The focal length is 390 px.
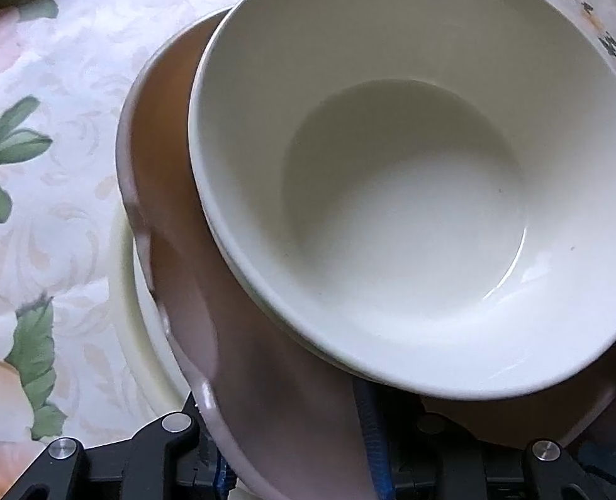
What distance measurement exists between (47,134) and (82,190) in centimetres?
4.9

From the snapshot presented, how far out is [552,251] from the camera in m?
0.105

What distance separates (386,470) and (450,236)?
3.00 inches

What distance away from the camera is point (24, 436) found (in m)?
0.144

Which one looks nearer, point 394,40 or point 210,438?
point 210,438

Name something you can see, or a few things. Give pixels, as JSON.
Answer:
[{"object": "cream plate", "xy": [143, 320]}]

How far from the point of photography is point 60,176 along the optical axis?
0.177 meters

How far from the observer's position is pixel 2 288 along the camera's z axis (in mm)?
159

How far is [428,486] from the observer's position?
64mm

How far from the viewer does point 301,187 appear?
0.392ft

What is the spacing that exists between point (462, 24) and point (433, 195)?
5.9 cm

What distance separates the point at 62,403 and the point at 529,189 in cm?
22.3

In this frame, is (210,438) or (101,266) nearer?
(210,438)

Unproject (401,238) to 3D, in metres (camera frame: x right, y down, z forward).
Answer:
(0.029, -0.004, 0.119)

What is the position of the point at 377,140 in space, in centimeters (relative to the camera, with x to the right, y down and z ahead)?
(2.3, -3.6, 12.4)

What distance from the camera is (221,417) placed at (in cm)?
7.1

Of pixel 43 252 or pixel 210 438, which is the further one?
pixel 43 252

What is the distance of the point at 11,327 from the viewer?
0.156m
